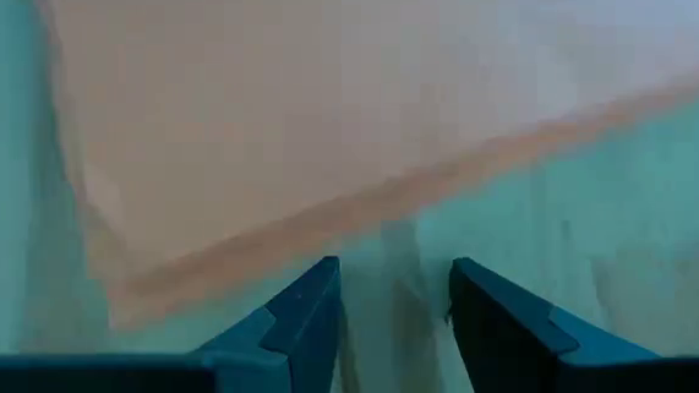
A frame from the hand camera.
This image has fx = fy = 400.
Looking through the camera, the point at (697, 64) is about ten centimetres away.
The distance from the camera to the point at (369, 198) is eleven centimetres.
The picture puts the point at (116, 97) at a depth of thirteen centimetres.
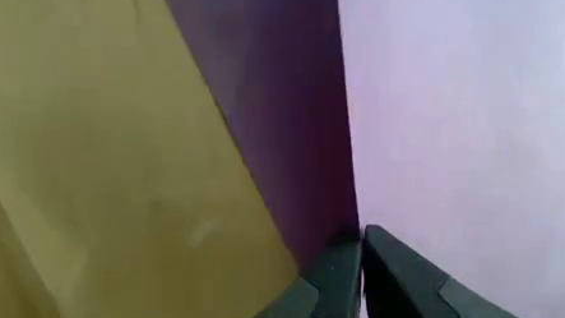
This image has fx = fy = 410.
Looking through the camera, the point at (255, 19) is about twelve centimetres away.
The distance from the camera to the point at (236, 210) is eleven centimetres.
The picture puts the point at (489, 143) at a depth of seventeen centimetres.
